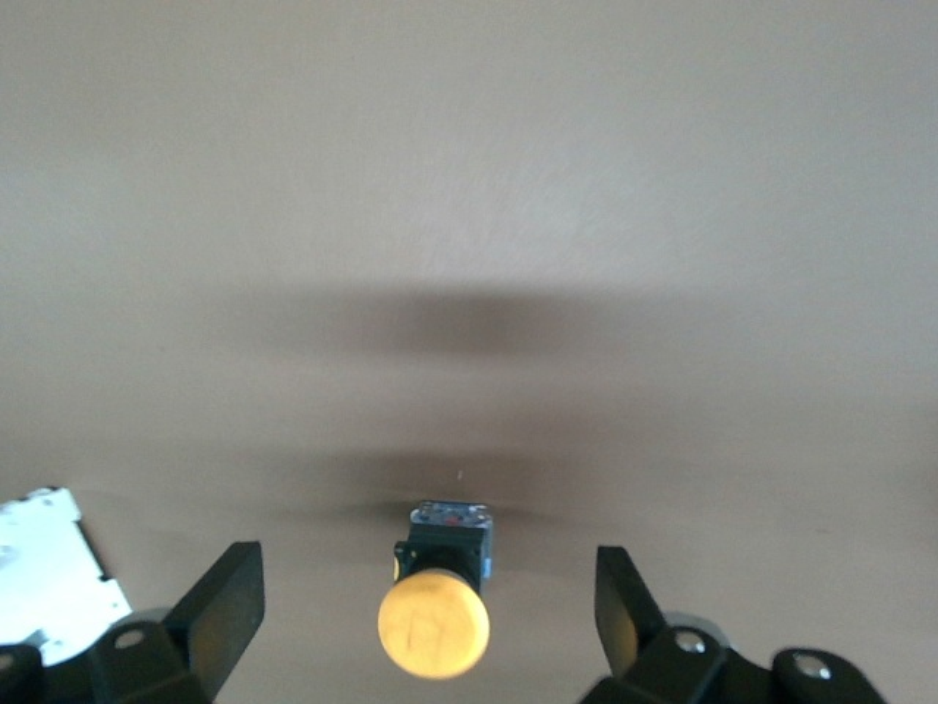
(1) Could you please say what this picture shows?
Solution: A black two-fingered gripper is over a plain greyish-beige surface, with a device with a round yellow cap between its fingers and part of a bright white object at the left edge.
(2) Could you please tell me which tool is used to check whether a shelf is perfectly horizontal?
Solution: A spirit level.
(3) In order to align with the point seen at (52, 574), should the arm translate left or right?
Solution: Looks like left.
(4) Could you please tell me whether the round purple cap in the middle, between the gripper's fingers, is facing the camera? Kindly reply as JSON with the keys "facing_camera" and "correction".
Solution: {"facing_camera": true, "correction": "The round cap is yellow, not purple."}
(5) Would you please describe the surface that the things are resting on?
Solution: They are on a plain, smooth, greyish-beige surface with some soft, dark shadows or reflections.
